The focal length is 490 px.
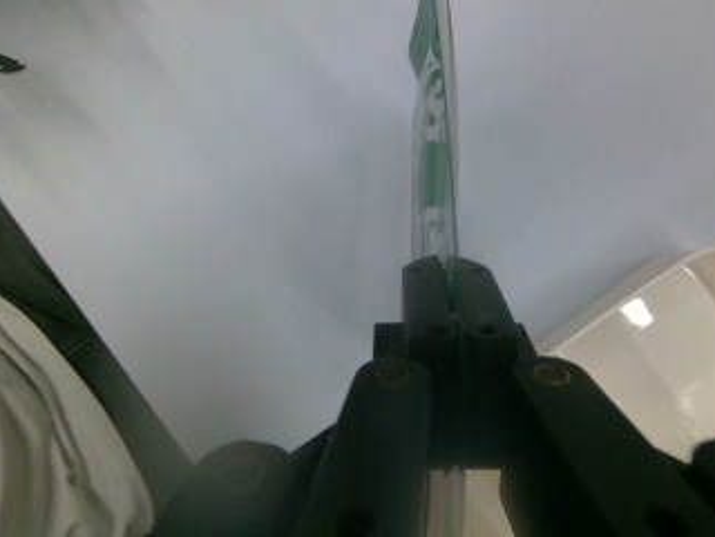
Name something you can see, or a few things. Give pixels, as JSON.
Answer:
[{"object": "packet", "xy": [436, 135]}]

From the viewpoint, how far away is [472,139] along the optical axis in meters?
0.304

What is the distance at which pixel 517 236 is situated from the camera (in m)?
0.306

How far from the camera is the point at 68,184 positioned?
35.6 centimetres

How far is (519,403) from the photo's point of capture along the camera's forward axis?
2.74 inches

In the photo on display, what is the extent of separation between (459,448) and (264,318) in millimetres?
273

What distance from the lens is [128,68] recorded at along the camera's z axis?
13.26 inches

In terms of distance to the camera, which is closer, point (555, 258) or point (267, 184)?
point (555, 258)

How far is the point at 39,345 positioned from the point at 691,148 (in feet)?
1.878

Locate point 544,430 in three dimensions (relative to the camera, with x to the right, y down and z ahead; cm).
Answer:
(2.4, 2.1, 6.0)

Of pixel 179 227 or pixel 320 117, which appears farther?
pixel 179 227

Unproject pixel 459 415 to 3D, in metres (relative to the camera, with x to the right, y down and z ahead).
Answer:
(0.018, 0.025, 0.082)

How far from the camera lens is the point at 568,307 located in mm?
306

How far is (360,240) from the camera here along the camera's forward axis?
0.324 meters

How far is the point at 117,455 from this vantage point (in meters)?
0.498

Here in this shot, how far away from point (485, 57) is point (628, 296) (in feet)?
0.553

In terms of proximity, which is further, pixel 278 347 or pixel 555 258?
pixel 278 347

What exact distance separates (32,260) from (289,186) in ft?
1.023
